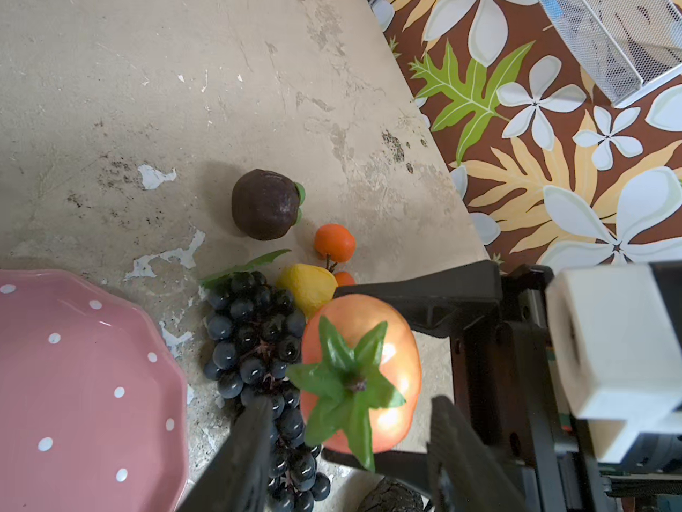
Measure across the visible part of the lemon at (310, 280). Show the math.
Physical size ≈ 3.8 cm
Opposite edges: (293, 297), (325, 268)
Size in the image = √((325 − 293)² + (297 − 268)²) = 43 px
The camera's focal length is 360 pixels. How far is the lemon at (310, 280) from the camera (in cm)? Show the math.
Depth = focal length × physical size ÷ size in the image = 360 × 3.8 ÷ 43 = 31.8 cm
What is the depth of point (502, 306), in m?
0.184
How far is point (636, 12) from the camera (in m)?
0.552
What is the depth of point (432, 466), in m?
0.094
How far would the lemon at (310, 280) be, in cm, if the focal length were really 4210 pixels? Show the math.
Depth = focal length × physical size ÷ size in the image = 4210 × 3.8 ÷ 43 = 372.0 cm
